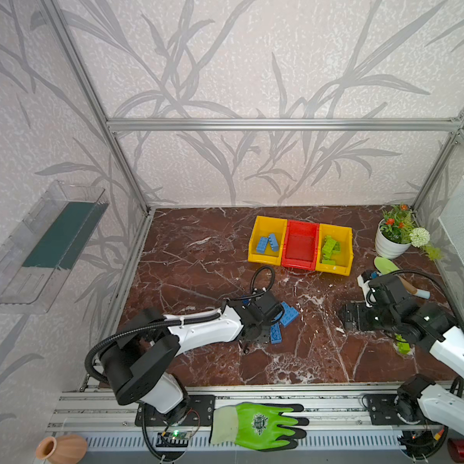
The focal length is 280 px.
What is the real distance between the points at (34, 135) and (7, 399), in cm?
60.7
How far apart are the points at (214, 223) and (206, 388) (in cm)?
61.2
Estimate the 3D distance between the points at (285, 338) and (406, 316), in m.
0.403
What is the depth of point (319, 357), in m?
0.843
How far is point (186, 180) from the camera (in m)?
1.161
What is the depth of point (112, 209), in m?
1.043
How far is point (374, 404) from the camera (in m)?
0.754
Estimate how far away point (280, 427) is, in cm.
71.3
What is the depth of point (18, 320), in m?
0.654
